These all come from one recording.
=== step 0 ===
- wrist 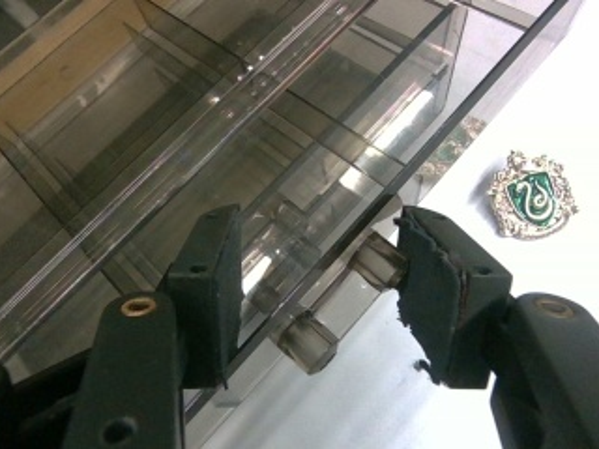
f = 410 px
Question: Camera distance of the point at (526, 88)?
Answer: Roughly 8.2 inches from the viewpoint.

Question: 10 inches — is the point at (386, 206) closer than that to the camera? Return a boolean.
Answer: True

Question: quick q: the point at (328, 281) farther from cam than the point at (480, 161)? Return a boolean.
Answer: False

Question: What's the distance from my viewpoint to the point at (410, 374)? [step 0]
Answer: The depth is 6.6 inches.

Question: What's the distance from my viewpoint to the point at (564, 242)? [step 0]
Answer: Approximately 7.0 inches.

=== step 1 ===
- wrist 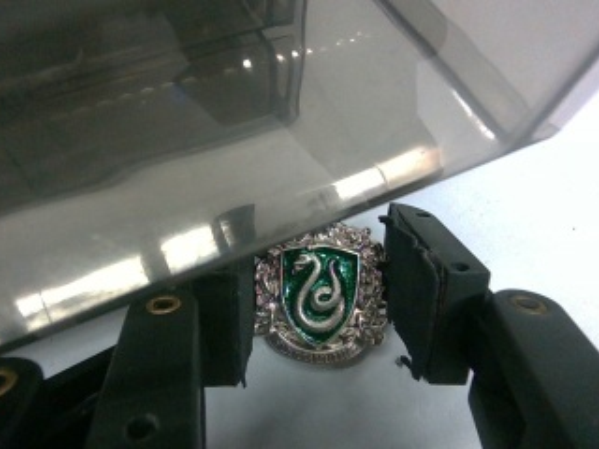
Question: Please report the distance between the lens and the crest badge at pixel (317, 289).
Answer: 3.3 inches, roughly.

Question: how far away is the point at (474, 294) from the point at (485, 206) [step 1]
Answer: Estimated: 2.4 inches.

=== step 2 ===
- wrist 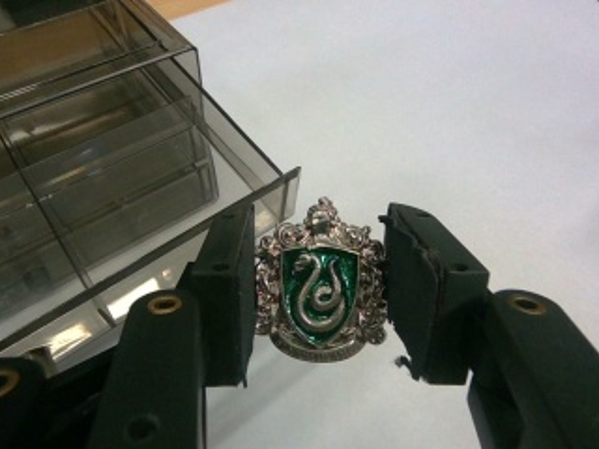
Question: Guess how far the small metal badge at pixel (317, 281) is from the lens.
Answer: Estimated at 3.7 inches.

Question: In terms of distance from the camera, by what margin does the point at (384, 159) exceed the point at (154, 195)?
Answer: It's 2.7 inches deeper.

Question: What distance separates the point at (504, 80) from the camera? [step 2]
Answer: Maybe 13.4 inches.

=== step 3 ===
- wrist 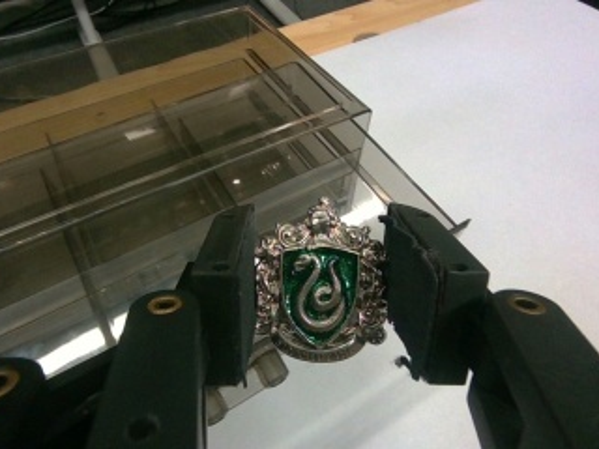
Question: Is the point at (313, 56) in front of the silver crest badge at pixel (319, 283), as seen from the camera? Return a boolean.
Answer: False

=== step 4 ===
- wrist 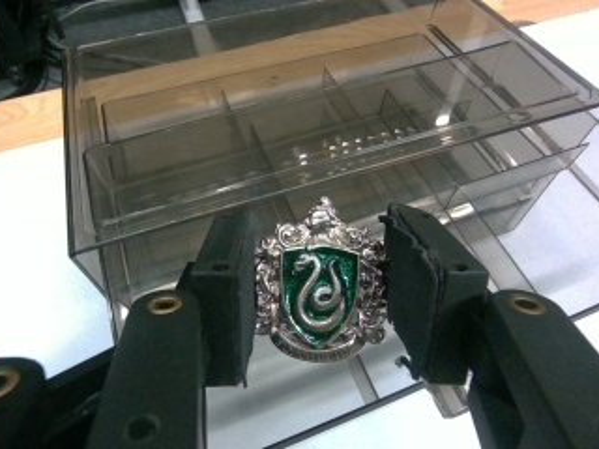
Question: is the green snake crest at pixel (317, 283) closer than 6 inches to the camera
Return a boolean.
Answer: True

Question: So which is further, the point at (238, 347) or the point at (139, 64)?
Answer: I think the point at (139, 64).

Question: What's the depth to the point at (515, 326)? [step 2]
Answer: Estimated at 2.6 inches.

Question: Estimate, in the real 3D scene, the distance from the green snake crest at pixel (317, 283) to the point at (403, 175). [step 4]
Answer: Just about 3.9 inches.

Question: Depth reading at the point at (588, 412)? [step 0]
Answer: I'd say 1.9 inches.

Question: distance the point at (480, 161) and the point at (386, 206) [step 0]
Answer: Roughly 4.7 inches in a straight line.

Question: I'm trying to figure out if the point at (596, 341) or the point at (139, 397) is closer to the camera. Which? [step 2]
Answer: The point at (139, 397), it seems.

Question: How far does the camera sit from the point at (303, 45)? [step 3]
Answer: About 18.1 inches.

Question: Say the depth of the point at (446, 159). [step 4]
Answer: It's about 7.3 inches away.

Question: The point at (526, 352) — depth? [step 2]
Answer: Close to 2.3 inches.

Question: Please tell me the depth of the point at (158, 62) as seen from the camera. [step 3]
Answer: It's 10.3 inches away.

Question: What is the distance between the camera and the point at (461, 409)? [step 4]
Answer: Estimated at 4.9 inches.

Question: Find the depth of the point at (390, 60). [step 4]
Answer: It's about 11.1 inches away.

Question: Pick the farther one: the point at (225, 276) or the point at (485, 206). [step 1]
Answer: That's the point at (485, 206).

